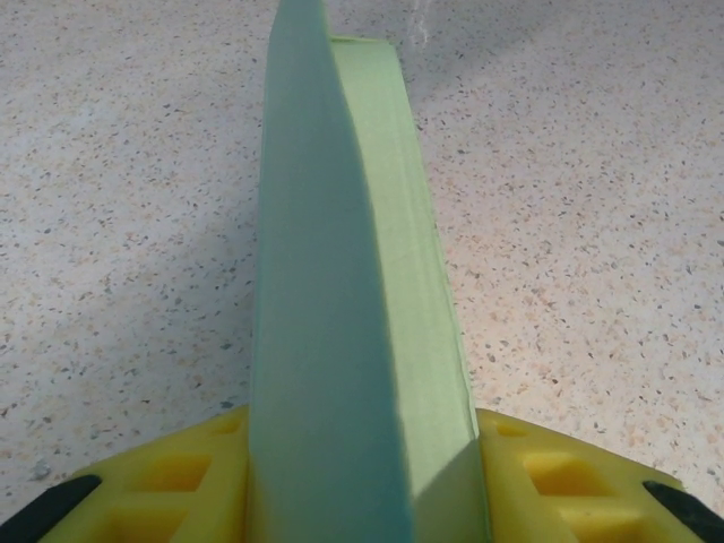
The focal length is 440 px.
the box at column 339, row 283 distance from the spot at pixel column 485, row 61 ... 29.5 centimeters
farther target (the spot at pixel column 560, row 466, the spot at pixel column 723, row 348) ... the spot at pixel column 723, row 348
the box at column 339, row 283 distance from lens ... 8.1 centimeters
